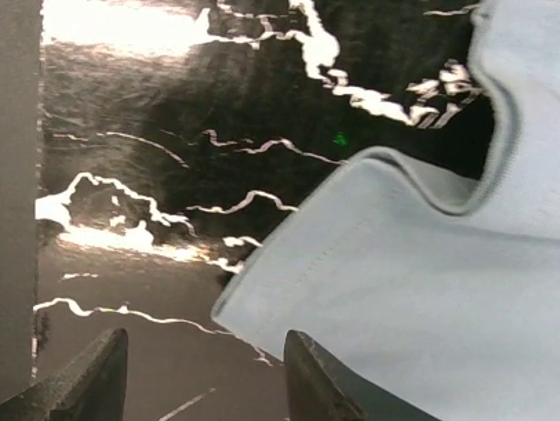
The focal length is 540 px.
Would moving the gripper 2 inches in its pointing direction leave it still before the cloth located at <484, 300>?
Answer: no
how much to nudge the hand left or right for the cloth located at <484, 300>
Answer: 98 millimetres to the right to line up with the cloth located at <484, 300>.
